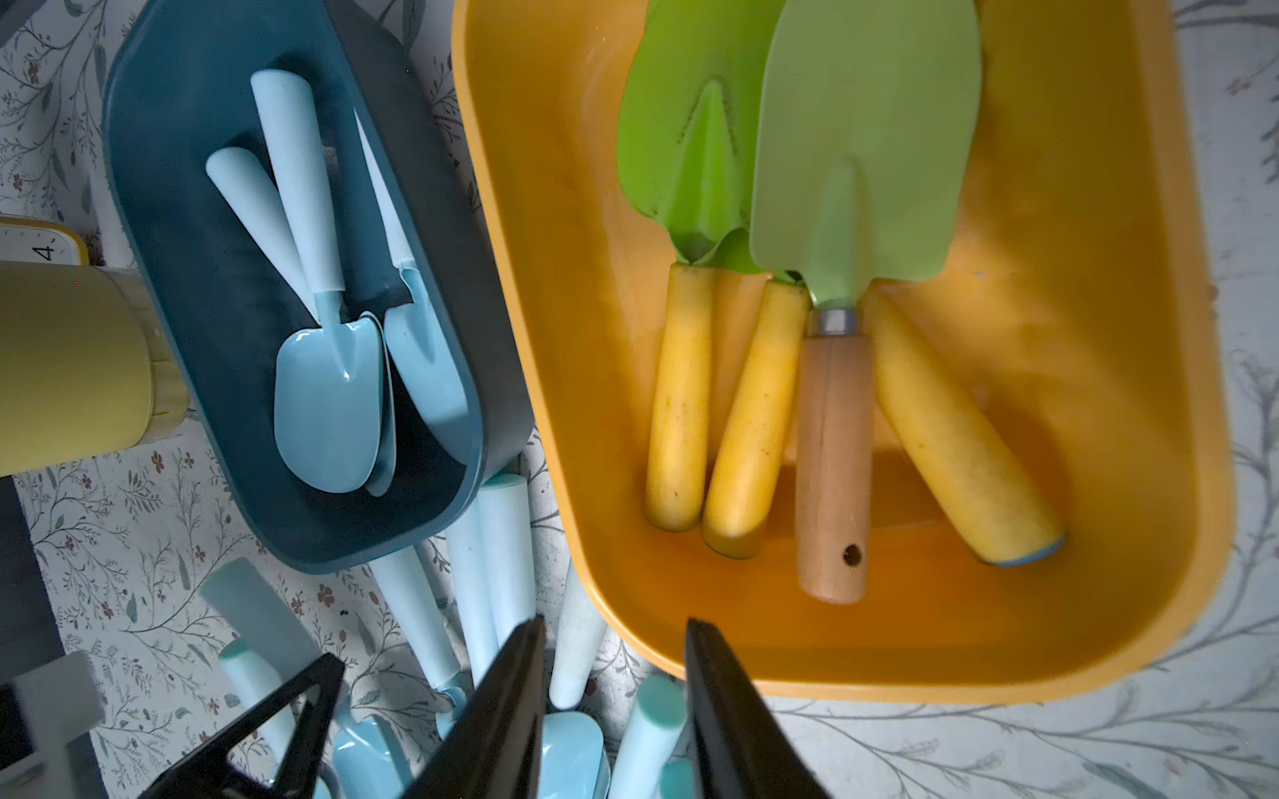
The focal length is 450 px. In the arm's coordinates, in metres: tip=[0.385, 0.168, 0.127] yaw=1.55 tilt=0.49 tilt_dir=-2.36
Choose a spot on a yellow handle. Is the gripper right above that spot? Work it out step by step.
Yellow handle: at (748, 461)
Going straight down, the gripper lands at: (704, 497)
Error right in the picture ≈ 0.018 m
Error up in the picture ≈ 0.017 m
Picture right, in the arm's axes = (cos(yaw), sin(yaw)) = (cos(1.55), sin(1.55)) = (0.021, 1.000)
Picture up, in the arm's axes = (-sin(yaw), cos(yaw)) = (-1.000, 0.021)
Move = error right * picture right + error up * picture up = 0.018 * (0.021, 1.000) + 0.017 * (-1.000, 0.021) = (-0.017, 0.018) m
New position = tip + move = (0.385, 0.168) + (-0.017, 0.018) = (0.368, 0.186) m
Length of the move = sqrt((-0.017)^2 + 0.018^2) = 0.025 m
Lined up (within 0.02 m)? 0.025 >= 0.02, so no
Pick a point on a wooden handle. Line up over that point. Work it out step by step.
Wooden handle: at (837, 361)
Going straight down, the gripper lands at: (704, 497)
Error right in the picture ≈ 0.044 m
Error up in the picture ≈ 0.054 m
Picture right, in the arm's axes = (cos(yaw), sin(yaw)) = (cos(1.55), sin(1.55)) = (0.021, 1.000)
Picture up, in the arm's axes = (-sin(yaw), cos(yaw)) = (-1.000, 0.021)
Move = error right * picture right + error up * picture up = 0.044 * (0.021, 1.000) + 0.054 * (-1.000, 0.021) = (-0.053, 0.045) m
New position = tip + move = (0.385, 0.168) + (-0.053, 0.045) = (0.332, 0.213) m
Length of the move = sqrt((-0.053)^2 + 0.045^2) = 0.070 m
Lined up to begin with (within 0.02 m)? 0.070 >= 0.02, so no
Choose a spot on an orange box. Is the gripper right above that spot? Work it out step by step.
Orange box: at (1063, 311)
Going straight down, the gripper lands at: (704, 497)
Error right in the picture ≈ 0.103 m
Error up in the picture ≈ 0.068 m
Picture right, in the arm's axes = (cos(yaw), sin(yaw)) = (cos(1.55), sin(1.55)) = (0.021, 1.000)
Picture up, in the arm's axes = (-sin(yaw), cos(yaw)) = (-1.000, 0.021)
Move = error right * picture right + error up * picture up = 0.103 * (0.021, 1.000) + 0.068 * (-1.000, 0.021) = (-0.066, 0.104) m
New position = tip + move = (0.385, 0.168) + (-0.066, 0.104) = (0.319, 0.272) m
Length of the move = sqrt((-0.066)^2 + 0.104^2) = 0.123 m
Lined up (within 0.02 m)? 0.123 >= 0.02, so no
